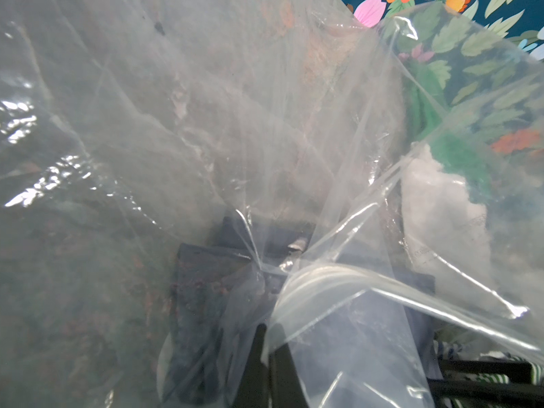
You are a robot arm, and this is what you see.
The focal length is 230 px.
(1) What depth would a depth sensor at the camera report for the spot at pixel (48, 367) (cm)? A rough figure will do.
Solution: Approximately 9 cm.
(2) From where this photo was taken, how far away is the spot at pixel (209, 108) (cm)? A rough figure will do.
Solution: Estimated at 15 cm.
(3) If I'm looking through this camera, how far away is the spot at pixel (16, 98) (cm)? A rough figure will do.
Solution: 10 cm, roughly.
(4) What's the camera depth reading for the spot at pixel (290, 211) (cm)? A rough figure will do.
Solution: That's 17 cm.
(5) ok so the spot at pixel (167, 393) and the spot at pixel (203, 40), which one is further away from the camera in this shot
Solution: It would be the spot at pixel (203, 40).
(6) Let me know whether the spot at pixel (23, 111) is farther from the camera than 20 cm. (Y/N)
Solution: N.
